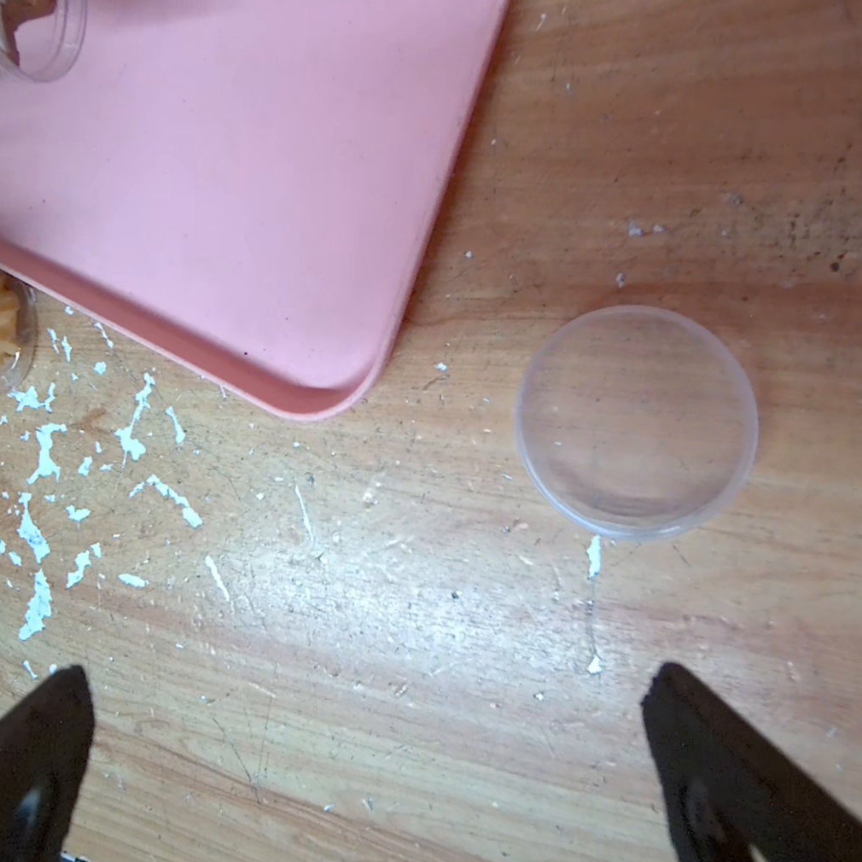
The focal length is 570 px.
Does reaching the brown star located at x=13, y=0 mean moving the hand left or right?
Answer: left
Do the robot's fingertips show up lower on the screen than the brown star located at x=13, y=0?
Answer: yes
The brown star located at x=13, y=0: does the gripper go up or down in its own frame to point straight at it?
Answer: up
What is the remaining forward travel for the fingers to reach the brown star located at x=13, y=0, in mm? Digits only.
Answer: 158
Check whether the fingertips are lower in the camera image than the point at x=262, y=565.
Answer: yes
